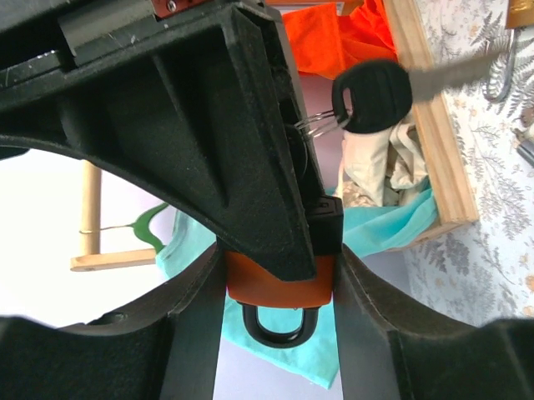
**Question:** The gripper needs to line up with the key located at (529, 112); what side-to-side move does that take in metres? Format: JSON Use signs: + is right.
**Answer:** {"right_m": 0.273}

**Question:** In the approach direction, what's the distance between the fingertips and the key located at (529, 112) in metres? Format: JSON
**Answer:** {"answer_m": 0.253}

